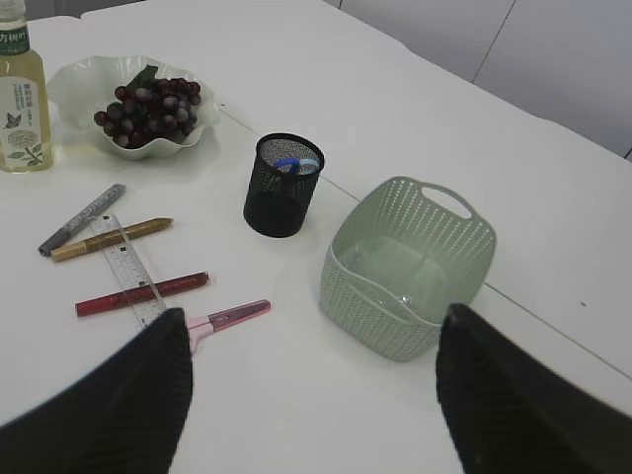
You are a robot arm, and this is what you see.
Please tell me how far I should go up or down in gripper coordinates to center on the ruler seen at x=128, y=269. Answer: 7.1 in down.
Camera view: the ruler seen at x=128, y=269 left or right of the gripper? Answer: Left.
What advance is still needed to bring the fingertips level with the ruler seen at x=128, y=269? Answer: Roughly 13.2 in.
